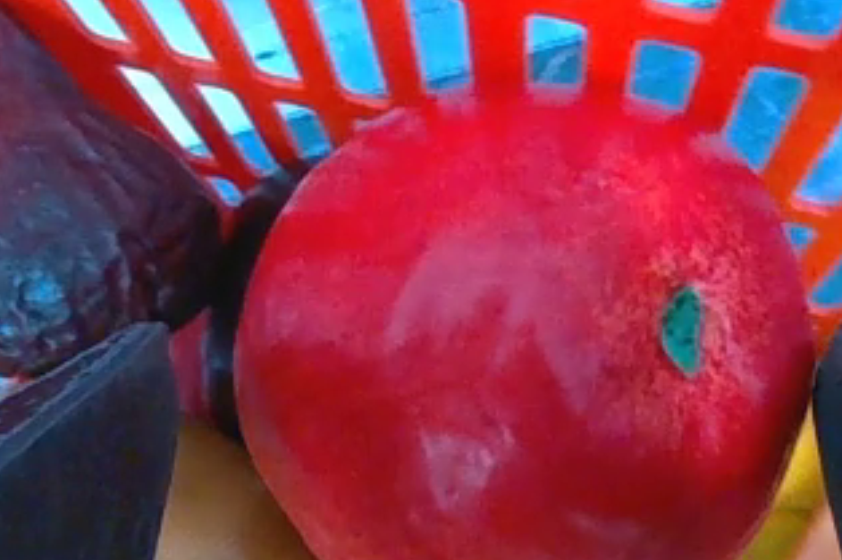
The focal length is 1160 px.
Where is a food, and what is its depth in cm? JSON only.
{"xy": [524, 338], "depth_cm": 12.5}
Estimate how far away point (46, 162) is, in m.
0.180
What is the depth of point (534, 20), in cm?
15.8
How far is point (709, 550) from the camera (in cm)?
13.6
